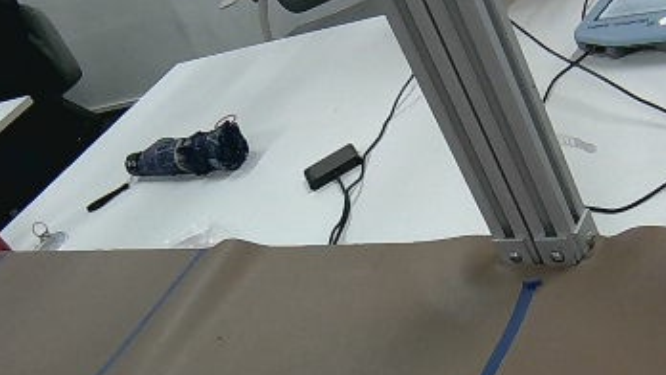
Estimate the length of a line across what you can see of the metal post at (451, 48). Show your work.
Physical span ~ 6.5 cm
Endpoints: (411, 67), (508, 22)
Span in pixels = sqrt((508 - 411)**2 + (67 - 22)**2) = 107 px
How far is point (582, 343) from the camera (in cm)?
55.4
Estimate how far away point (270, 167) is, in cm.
122.7
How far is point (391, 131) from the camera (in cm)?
114.2
